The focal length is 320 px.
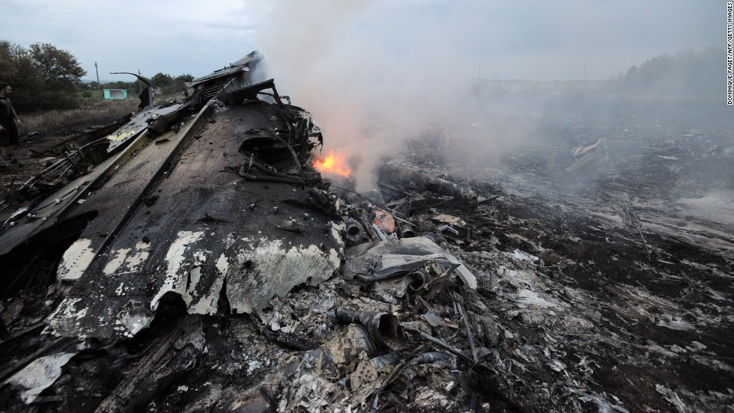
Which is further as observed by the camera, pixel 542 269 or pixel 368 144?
pixel 368 144

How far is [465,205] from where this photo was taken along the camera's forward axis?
7.73 metres

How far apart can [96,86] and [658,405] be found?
49577 millimetres

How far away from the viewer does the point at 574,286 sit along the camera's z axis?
4.73 metres

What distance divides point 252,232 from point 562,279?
15.0ft

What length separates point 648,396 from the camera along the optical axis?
9.48ft

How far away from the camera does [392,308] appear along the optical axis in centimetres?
336

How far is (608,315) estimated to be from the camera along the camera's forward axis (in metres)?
4.09

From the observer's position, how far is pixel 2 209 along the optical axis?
4.48 metres

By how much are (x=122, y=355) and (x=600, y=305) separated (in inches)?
213

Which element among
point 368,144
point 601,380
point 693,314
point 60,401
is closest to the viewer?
point 60,401

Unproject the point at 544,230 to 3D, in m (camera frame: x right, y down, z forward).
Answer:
(3.65, 0.50, 6.53)

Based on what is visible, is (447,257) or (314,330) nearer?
(314,330)

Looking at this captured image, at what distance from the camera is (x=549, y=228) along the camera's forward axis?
6.63 metres

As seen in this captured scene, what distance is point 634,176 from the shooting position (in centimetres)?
1004

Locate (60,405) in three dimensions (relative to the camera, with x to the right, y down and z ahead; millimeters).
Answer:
(-2168, 1406, 2240)

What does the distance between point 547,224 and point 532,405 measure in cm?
502

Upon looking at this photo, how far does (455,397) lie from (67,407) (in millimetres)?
2844

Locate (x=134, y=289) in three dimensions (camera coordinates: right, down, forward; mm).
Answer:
(-2019, 725, 2752)

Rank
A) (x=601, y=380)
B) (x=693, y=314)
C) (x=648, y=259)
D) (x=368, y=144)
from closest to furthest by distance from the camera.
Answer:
(x=601, y=380)
(x=693, y=314)
(x=648, y=259)
(x=368, y=144)

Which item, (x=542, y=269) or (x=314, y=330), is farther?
(x=542, y=269)

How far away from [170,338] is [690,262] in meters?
7.36

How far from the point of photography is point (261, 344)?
291cm
